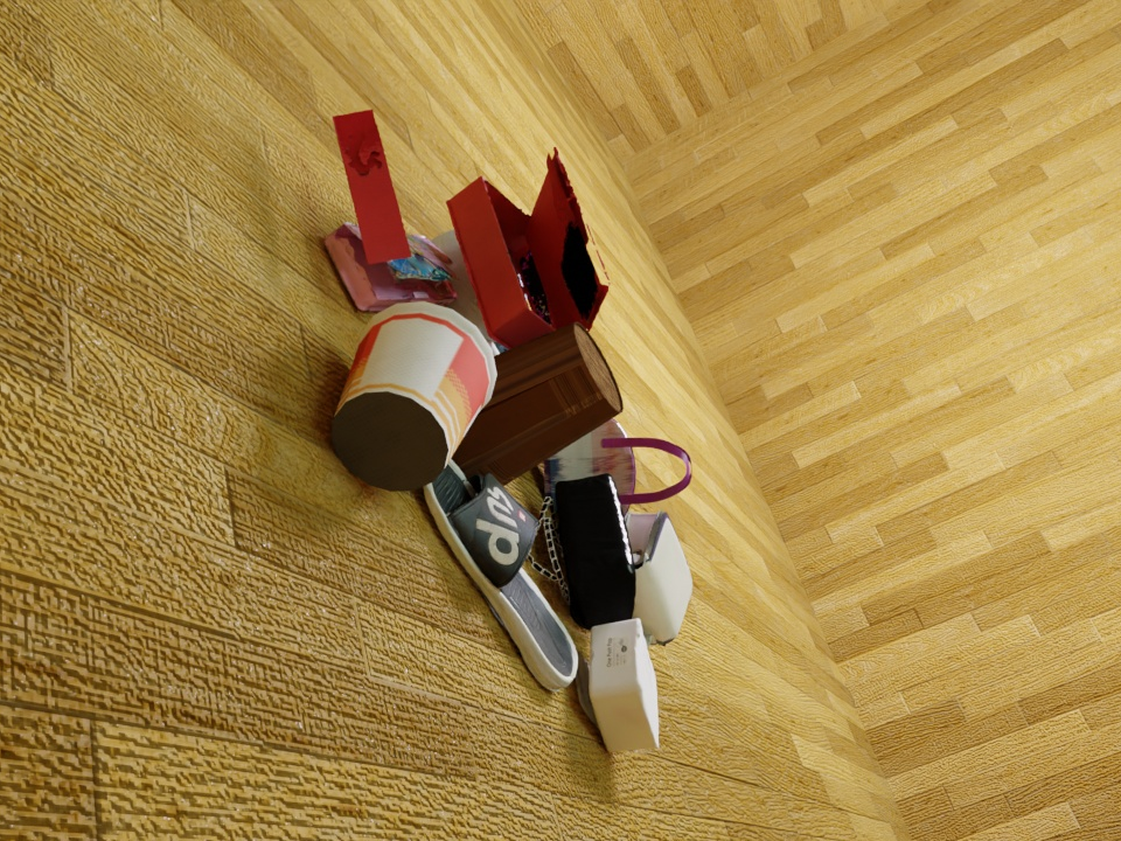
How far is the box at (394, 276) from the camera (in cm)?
110.9
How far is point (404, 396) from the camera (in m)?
0.819
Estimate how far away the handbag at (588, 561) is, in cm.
118.5
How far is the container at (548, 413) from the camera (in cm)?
106.9
